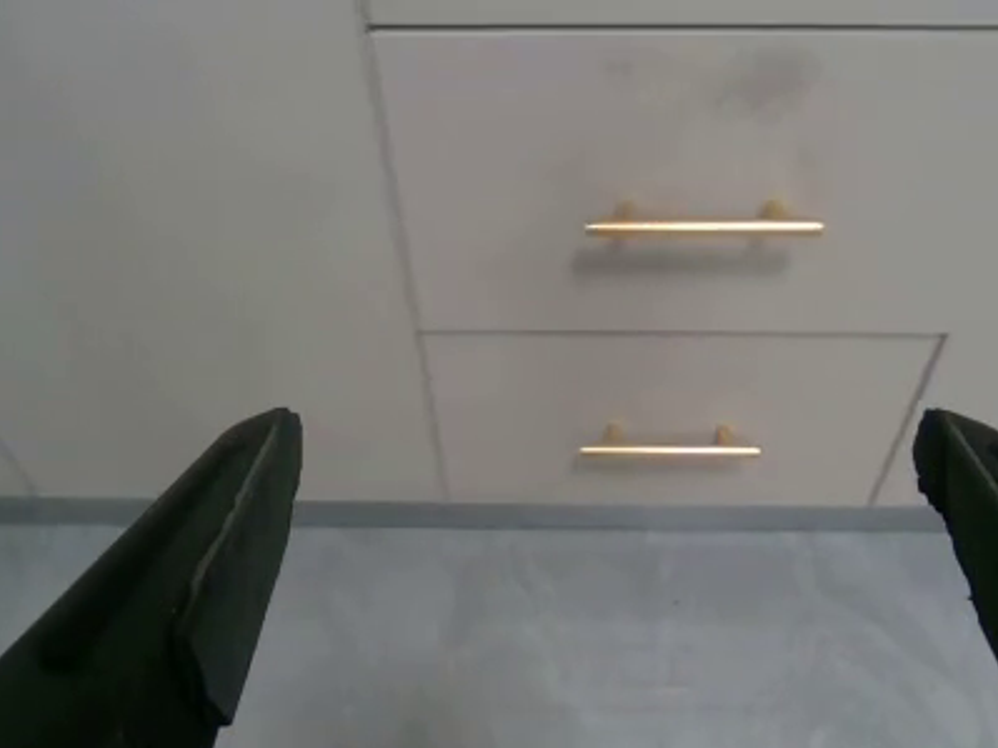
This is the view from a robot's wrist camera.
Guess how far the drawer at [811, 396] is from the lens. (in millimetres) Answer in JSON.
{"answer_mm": 660}
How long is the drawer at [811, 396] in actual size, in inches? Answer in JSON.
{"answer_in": 15.2}
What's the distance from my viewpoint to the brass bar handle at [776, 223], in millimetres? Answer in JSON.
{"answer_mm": 527}
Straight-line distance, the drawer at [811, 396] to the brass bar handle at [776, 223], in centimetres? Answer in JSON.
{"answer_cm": 18.0}
